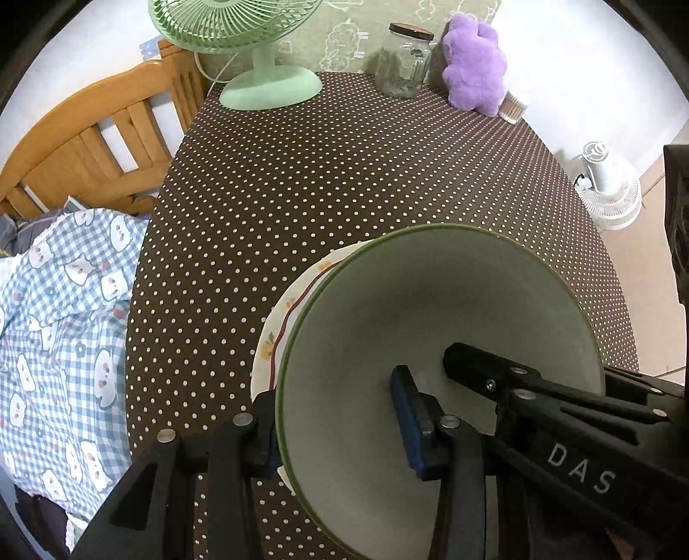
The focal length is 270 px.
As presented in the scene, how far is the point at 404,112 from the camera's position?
0.330 meters

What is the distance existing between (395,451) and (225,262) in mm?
179

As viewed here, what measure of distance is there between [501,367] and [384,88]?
1.477 feet

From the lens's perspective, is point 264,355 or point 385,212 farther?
point 385,212

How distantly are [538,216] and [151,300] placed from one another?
0.451 metres

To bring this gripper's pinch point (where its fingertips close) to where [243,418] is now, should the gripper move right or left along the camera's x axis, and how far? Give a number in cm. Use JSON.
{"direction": "left", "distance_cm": 3.4}

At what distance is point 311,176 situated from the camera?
244 millimetres

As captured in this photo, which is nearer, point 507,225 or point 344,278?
point 344,278

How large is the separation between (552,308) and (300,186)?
22.8 centimetres

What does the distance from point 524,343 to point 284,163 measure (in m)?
0.265

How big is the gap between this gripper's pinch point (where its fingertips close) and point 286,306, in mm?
51

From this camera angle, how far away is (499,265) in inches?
3.86

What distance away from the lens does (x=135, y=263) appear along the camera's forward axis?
0.427 m

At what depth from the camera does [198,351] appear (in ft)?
0.549

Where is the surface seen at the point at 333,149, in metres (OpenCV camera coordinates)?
(-0.015, -0.167, 0.268)

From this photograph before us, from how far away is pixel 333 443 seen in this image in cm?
8.4

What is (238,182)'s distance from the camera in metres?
0.231

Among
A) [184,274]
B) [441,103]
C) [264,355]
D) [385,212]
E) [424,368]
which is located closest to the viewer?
[424,368]

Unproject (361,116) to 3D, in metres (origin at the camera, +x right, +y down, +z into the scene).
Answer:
(0.020, -0.250, 0.307)

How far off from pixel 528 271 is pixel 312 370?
9.5 centimetres

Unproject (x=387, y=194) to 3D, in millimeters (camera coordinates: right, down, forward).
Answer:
(41, -102, 248)

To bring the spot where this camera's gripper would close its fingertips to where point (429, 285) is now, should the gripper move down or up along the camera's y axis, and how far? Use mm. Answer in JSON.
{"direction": "up", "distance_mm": 39}

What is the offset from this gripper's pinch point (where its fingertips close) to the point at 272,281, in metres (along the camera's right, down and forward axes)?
(-0.056, -0.046, 0.064)

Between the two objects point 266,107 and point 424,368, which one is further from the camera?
point 266,107

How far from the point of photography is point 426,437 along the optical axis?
70 mm

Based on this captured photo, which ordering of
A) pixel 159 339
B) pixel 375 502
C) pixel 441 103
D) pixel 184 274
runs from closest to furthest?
pixel 375 502 < pixel 159 339 < pixel 184 274 < pixel 441 103

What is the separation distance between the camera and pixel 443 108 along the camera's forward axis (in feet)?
1.179
